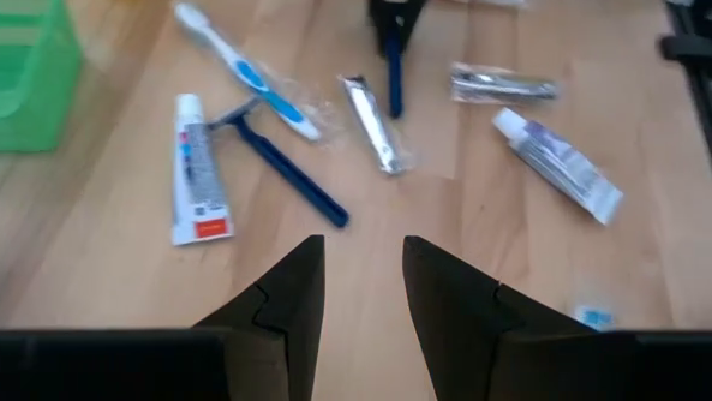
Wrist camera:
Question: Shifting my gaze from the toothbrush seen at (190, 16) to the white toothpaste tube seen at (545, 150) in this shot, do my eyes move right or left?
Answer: right

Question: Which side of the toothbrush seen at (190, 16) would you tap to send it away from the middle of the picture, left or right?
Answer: right

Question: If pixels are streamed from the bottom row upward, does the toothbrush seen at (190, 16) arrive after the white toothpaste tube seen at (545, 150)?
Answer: yes

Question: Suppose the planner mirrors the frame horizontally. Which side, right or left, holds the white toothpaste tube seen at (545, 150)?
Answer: left

